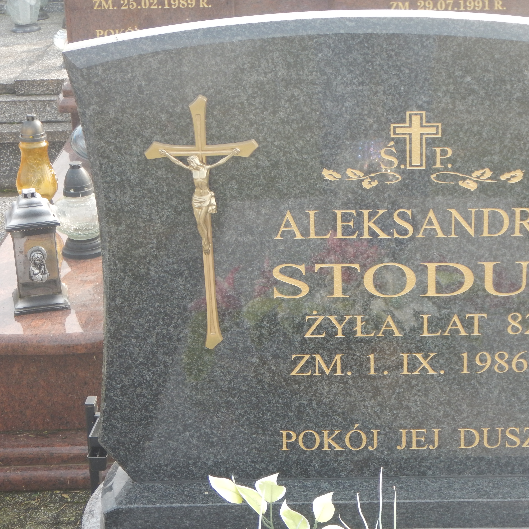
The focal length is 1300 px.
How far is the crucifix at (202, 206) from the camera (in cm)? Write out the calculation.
Edge pixels: (152, 142), (216, 345)
True span ~ 29.7 cm
Span in pixels = sqrt((216 - 152)**2 + (345 - 142)**2) = 213 px
Distance = focal length * true span / span in pixels = 1300 * 29.7 / 213 = 181.3 cm
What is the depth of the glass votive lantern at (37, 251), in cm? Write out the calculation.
Edge pixels: (28, 188), (42, 311)
True span ~ 30.1 cm
Span in pixels = sqrt((42 - 28)**2 + (311 - 188)**2) = 124 px
Distance = focal length * true span / span in pixels = 1300 * 30.1 / 124 = 315.6 cm
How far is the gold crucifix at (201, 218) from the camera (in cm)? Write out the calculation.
Edge pixels: (156, 142), (220, 342)
True span ~ 29.3 cm
Span in pixels = sqrt((220 - 156)**2 + (342 - 142)**2) = 210 px
Distance = focal length * true span / span in pixels = 1300 * 29.3 / 210 = 181.4 cm
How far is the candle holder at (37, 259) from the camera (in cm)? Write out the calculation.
Edge pixels: (28, 188), (42, 311)
True span ~ 30.2 cm
Span in pixels = sqrt((42 - 28)**2 + (311 - 188)**2) = 124 px
Distance = focal length * true span / span in pixels = 1300 * 30.2 / 124 = 316.6 cm
